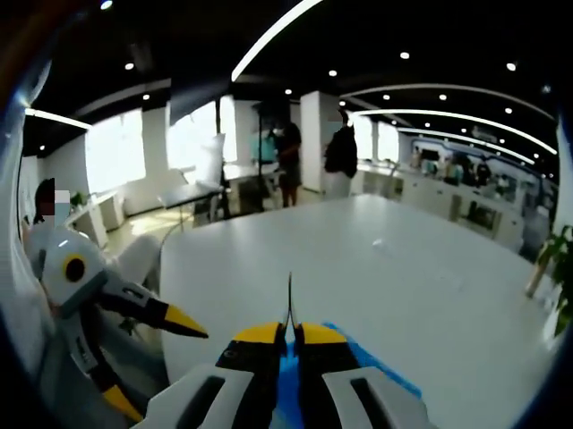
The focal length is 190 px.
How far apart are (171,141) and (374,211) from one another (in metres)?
3.973

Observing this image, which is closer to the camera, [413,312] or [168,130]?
[413,312]

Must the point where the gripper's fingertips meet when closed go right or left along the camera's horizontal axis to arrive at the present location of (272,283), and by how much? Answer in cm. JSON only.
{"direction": "left", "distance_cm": 3.8}

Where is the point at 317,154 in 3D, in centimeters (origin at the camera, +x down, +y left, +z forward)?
(-149.9, -57.4, 356.8)

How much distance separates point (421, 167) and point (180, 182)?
549.6 centimetres

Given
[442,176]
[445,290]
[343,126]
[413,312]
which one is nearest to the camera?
[413,312]

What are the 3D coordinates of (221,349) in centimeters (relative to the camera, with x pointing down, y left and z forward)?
(18.3, 10.2, 23.6)

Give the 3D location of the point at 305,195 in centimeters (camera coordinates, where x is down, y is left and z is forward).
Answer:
(-69.6, -35.1, 386.3)

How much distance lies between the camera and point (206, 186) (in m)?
0.853

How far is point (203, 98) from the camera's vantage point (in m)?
0.618

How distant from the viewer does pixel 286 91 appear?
3.442 meters

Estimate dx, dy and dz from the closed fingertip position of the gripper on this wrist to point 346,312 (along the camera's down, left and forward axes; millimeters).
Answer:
(87, -100, 181)

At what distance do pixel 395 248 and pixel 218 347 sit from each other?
20.59 inches

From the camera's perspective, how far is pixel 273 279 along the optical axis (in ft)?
1.320

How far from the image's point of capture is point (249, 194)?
2.518 meters

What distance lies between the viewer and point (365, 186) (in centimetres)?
285.4

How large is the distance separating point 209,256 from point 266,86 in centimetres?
407.8

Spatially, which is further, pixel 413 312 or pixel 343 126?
pixel 343 126

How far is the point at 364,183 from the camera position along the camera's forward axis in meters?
2.858

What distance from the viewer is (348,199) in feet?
3.290

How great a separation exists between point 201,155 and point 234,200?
69.80 inches

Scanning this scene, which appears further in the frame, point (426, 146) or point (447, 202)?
point (426, 146)

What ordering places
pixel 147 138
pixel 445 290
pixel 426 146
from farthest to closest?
pixel 426 146 > pixel 147 138 > pixel 445 290

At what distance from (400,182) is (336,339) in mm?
2848

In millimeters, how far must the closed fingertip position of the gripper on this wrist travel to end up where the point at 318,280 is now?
281

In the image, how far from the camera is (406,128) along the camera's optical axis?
14.652 ft

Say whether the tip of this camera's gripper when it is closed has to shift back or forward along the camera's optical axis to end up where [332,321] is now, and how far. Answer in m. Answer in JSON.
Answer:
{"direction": "forward", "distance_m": 0.166}
